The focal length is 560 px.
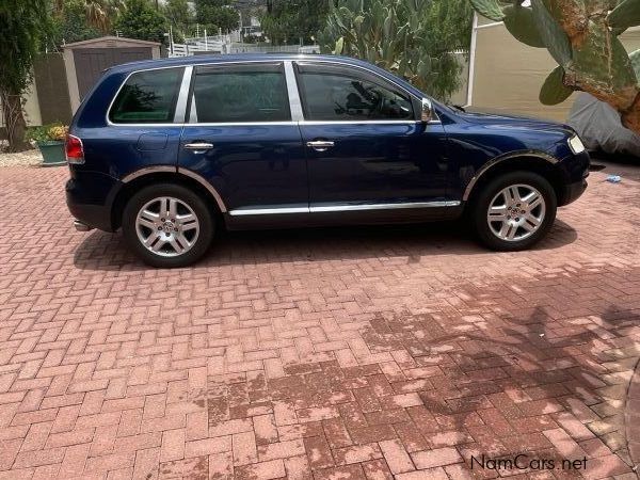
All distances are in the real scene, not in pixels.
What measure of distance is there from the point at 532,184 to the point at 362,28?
7737mm

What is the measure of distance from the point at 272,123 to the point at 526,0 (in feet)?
7.28

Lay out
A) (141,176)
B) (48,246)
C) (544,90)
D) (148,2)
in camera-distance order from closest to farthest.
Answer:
(544,90) < (141,176) < (48,246) < (148,2)

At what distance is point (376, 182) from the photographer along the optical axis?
16.5 ft

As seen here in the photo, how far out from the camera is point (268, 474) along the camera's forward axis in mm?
2561

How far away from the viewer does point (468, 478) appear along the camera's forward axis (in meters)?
2.50

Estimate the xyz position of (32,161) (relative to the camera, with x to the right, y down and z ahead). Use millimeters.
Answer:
(-5685, -1550, 11086)

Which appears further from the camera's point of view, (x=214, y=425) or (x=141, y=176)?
(x=141, y=176)

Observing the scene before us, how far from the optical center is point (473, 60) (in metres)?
14.0

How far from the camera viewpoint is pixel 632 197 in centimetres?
718

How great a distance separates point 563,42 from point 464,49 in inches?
520

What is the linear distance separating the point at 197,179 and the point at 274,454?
2.80 meters

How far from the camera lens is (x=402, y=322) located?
3.94 m

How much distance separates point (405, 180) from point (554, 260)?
1507 mm

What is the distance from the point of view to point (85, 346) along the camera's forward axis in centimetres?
373

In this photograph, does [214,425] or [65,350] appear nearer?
[214,425]

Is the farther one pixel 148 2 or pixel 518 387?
pixel 148 2

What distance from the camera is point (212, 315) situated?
4.14 meters

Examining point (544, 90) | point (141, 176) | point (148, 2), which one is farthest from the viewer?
point (148, 2)

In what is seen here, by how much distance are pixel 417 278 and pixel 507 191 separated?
1.27 meters

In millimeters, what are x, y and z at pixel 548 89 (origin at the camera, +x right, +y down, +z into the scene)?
(1472, -971, 3607)

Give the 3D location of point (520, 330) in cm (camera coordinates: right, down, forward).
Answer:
(135, 61, 379)

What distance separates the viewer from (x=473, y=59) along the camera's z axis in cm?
1395
